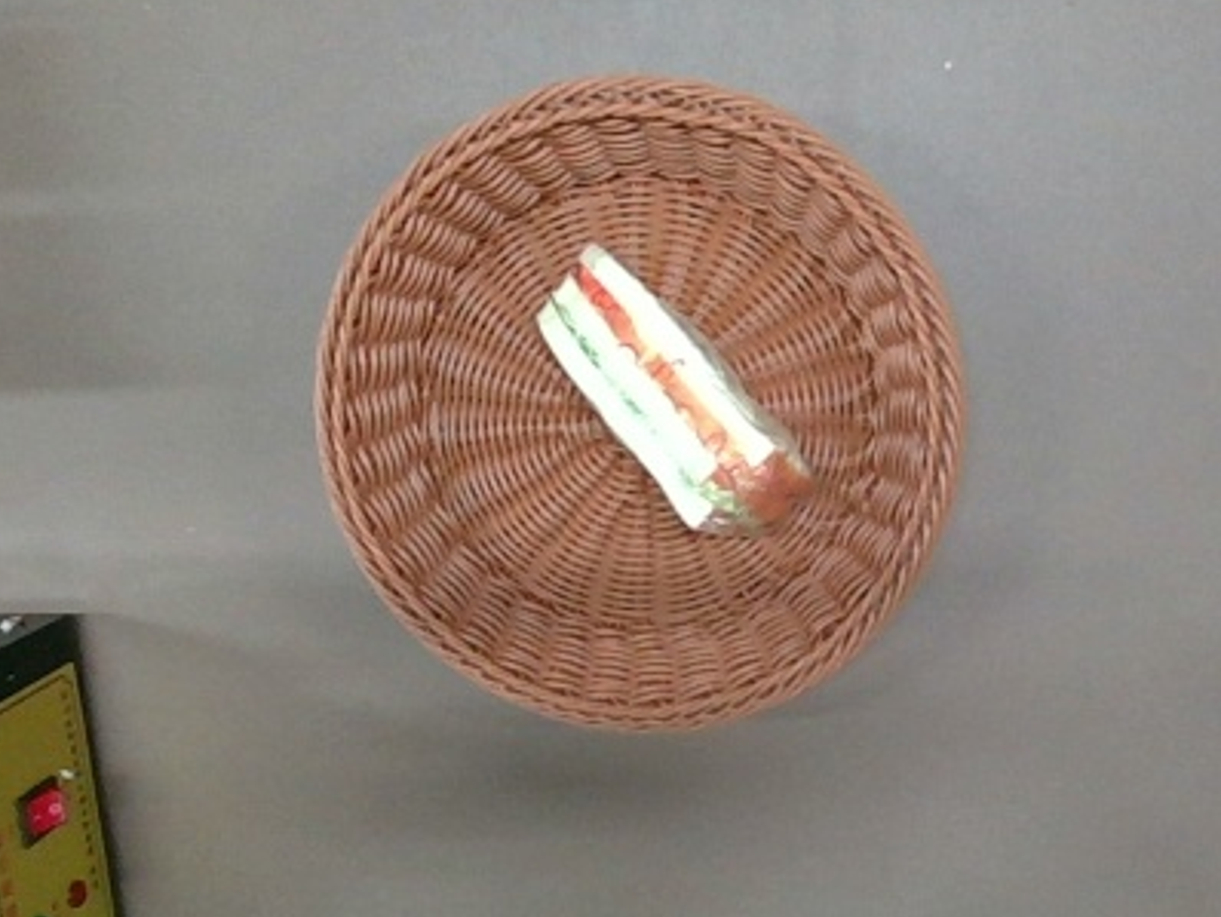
(1) Verify: width of the sandwich > 10 cm?
Solution: no
(2) Please tell me whether the round reddish-brown wicker basket or the sandwich is farther from the camera.
Solution: round reddish-brown wicker basket
(3) For my lab report, what is the width of the round reddish-brown wicker basket? Give it in cm. Digits only.
Solution: 29.1
